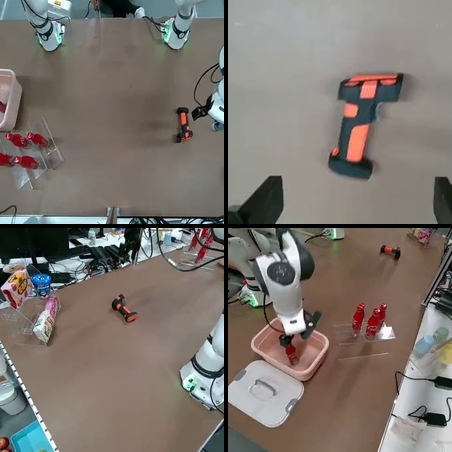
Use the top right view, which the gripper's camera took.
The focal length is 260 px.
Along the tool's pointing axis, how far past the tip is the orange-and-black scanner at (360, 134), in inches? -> Estimated 10.9 in.
